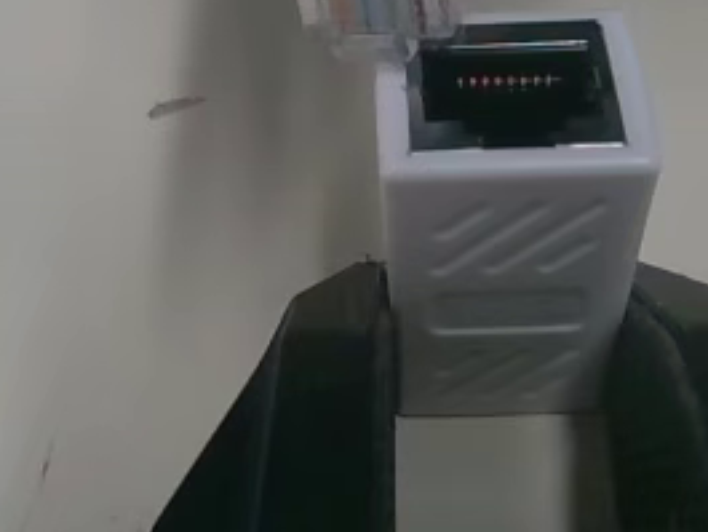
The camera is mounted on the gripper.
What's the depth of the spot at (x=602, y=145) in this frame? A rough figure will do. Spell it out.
eight centimetres
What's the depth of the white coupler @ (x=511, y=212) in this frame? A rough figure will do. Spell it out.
eight centimetres
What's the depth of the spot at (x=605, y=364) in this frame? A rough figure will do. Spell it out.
nine centimetres
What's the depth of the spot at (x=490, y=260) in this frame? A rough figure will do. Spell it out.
eight centimetres
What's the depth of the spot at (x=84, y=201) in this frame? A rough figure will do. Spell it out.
thirteen centimetres
